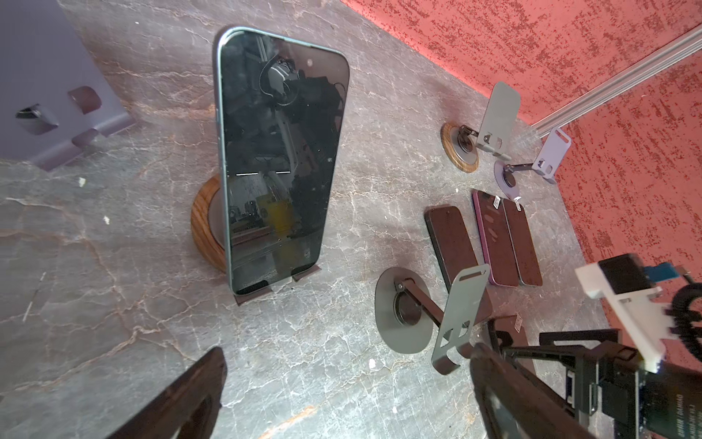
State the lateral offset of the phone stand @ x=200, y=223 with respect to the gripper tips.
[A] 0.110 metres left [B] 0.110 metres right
A
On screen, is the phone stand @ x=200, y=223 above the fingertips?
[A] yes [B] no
A
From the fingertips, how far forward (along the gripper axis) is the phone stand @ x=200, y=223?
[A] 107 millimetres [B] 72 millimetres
A
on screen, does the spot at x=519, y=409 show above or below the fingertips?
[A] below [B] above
A
